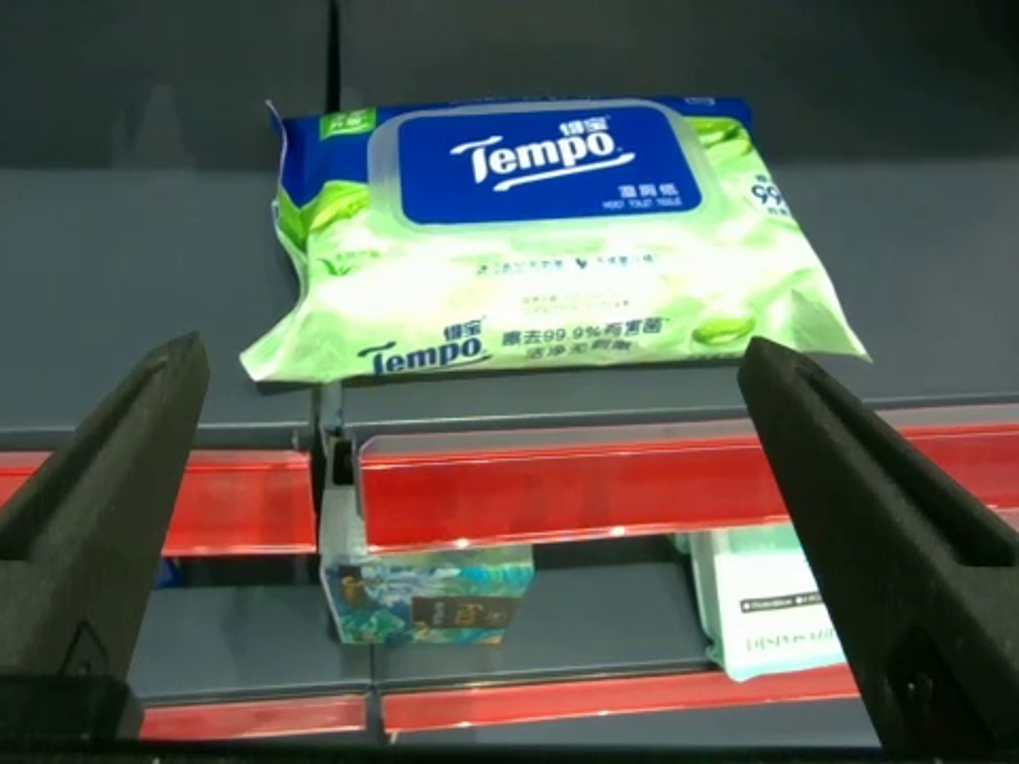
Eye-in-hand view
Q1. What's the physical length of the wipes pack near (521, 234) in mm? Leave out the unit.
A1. 166

